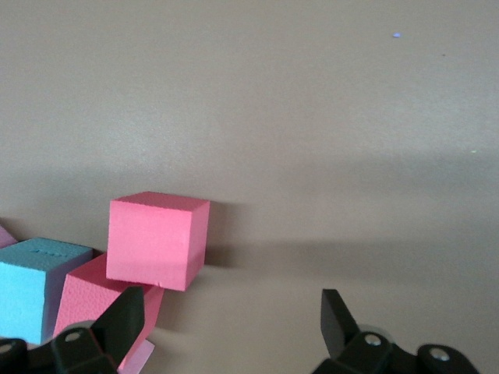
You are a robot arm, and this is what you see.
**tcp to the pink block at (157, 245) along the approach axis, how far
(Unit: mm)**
Roughly 52 millimeters.

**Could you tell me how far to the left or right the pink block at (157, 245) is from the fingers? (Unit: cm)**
Best guess: 6 centimeters to the left.

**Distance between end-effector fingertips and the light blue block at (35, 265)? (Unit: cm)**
17 centimeters.

